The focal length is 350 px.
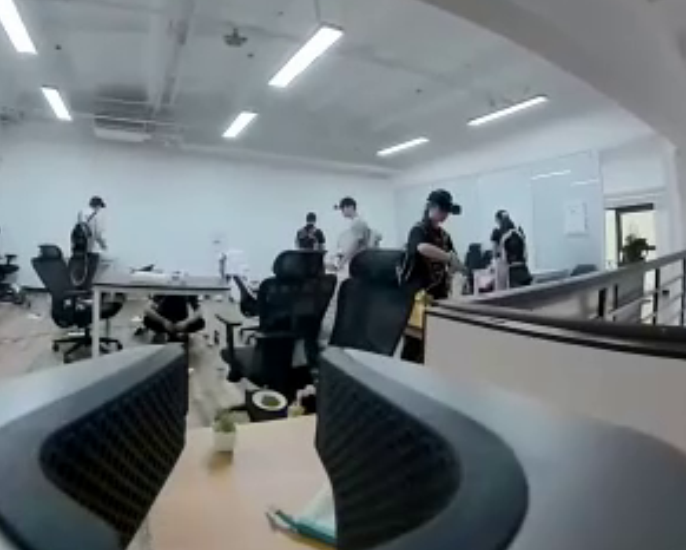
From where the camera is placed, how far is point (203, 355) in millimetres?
3589

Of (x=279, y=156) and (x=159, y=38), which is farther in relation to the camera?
(x=279, y=156)

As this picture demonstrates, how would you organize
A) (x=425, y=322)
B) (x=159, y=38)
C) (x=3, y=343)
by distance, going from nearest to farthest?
(x=425, y=322) < (x=3, y=343) < (x=159, y=38)

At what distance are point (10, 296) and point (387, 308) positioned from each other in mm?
5460

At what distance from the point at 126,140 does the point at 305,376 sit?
16.258 ft

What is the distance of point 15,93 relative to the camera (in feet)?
11.631

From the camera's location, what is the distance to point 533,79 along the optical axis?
16.552 feet

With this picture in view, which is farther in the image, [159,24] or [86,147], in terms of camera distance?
[86,147]

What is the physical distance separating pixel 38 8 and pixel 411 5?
410.9cm

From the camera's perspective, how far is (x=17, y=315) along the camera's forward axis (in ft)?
11.400

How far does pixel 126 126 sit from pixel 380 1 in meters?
4.313

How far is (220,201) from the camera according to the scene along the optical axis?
548.8 cm

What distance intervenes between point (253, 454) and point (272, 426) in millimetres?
138

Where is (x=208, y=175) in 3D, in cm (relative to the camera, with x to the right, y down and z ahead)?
(-217.3, -158.0, 536.9)

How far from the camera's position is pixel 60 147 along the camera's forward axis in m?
4.278

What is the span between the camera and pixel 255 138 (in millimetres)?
5514

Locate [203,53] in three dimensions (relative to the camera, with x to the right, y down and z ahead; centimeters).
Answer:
(-171.9, -284.5, 375.3)

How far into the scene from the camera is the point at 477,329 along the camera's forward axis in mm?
1025

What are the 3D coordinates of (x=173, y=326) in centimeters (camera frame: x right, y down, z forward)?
(-181.1, 63.7, 367.5)

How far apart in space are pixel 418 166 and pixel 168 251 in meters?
4.999

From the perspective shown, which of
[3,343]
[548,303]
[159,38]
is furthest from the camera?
[159,38]

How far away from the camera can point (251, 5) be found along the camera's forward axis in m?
3.011

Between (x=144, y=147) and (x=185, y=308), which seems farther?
(x=144, y=147)
